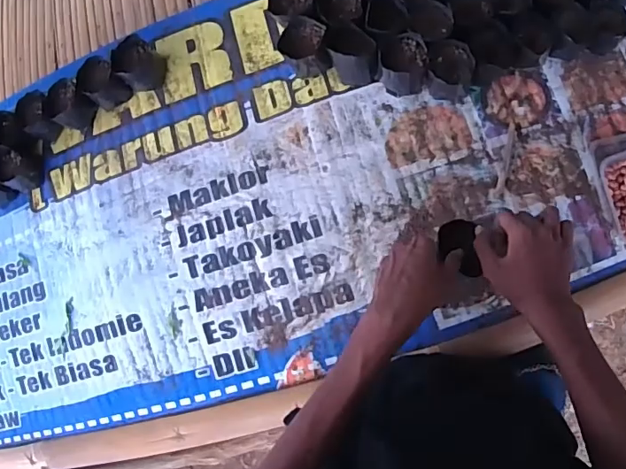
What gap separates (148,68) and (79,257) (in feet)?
0.961

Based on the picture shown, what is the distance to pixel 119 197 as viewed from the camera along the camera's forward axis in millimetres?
752

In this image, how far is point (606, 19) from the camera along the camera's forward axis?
0.606 m

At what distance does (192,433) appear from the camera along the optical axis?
2.282ft

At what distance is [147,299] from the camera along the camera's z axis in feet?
2.392

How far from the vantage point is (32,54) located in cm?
83.4

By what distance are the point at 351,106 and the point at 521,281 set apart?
1.079 feet

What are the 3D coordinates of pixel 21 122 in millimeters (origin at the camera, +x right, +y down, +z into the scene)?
(-458, -162, 745)

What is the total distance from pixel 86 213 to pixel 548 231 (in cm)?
62.7

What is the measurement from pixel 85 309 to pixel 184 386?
18.7 cm

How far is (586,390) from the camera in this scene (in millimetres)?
442

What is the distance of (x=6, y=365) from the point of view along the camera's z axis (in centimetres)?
76.1

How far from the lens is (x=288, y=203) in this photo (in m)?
0.707

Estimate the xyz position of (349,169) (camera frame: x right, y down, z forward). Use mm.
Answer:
(47, -83, 695)

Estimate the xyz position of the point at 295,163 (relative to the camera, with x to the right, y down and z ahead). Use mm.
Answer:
(-24, -93, 711)

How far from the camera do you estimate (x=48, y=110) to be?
728mm
